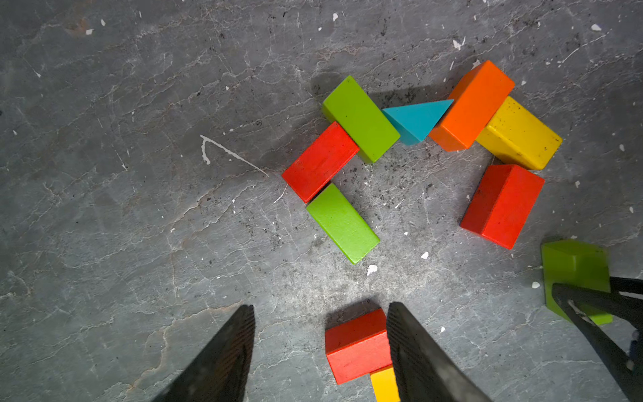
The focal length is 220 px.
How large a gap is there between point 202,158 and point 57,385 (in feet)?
0.835

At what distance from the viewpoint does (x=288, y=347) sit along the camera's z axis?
0.218m

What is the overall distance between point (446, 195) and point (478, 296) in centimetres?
9.9

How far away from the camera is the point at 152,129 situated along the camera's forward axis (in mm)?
202

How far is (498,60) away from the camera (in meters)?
0.201

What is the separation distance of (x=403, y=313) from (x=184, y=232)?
0.202 meters

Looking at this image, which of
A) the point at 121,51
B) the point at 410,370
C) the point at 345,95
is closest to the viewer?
the point at 410,370

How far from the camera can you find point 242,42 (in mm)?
197

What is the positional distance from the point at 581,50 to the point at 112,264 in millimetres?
468

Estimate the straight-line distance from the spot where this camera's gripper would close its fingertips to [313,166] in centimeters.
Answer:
10.7

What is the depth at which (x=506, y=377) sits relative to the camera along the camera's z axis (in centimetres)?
22.3

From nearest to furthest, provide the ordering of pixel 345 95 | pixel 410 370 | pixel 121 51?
pixel 410 370, pixel 345 95, pixel 121 51

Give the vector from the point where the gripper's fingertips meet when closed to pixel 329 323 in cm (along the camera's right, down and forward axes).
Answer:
(0.8, 6.7, 12.2)

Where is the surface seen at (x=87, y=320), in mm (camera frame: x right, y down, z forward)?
(-223, 114, 215)

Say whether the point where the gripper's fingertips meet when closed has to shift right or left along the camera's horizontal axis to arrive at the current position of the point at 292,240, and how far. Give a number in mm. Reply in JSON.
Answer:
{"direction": "left", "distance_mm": 27}

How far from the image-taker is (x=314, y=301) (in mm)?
215

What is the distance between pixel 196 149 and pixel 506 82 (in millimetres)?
262

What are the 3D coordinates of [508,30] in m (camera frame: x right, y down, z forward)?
(0.167, -0.136, 0.199)

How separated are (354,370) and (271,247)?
0.399 feet

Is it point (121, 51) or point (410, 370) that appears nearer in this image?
point (410, 370)

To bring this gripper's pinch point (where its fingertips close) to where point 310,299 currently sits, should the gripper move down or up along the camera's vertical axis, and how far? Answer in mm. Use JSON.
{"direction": "down", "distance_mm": 44}

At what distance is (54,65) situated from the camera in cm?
19.7

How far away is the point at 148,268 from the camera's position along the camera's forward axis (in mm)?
211

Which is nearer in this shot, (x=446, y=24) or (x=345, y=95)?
(x=345, y=95)

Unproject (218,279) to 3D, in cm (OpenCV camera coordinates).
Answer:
(-9.6, 7.6, 21.3)

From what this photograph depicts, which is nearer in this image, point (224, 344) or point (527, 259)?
point (224, 344)

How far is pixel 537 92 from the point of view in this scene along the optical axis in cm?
20.4
